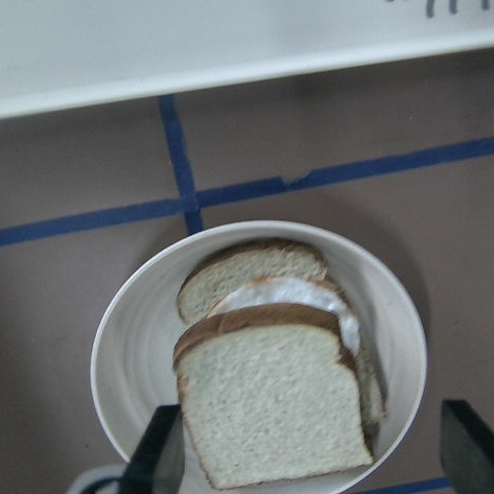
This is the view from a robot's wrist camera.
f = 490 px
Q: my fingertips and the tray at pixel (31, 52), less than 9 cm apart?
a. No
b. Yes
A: a. No
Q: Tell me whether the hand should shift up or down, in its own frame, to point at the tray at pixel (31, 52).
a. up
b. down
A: a. up
